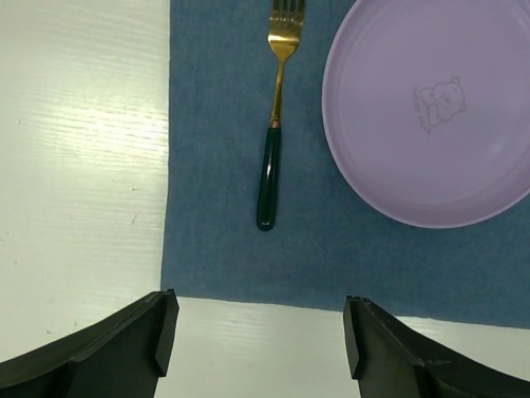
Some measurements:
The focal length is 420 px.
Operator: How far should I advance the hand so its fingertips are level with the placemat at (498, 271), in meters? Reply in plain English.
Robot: In the pointing direction, the distance still to close between the jaws and the placemat at (498, 271) is 0.145 meters.
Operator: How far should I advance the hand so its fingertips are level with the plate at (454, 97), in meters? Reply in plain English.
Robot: In the pointing direction, the distance still to close between the jaws and the plate at (454, 97) is 0.225 meters.
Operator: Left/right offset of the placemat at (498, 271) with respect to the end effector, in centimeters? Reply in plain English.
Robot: The lateral offset of the placemat at (498, 271) from the gripper fingertips is 20.7 centimeters to the right.
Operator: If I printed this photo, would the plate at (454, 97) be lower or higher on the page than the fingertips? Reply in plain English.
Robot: The plate at (454, 97) is higher in the photo.
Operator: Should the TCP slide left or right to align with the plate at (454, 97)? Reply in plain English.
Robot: In this image, the plate at (454, 97) sits on the gripper's right.
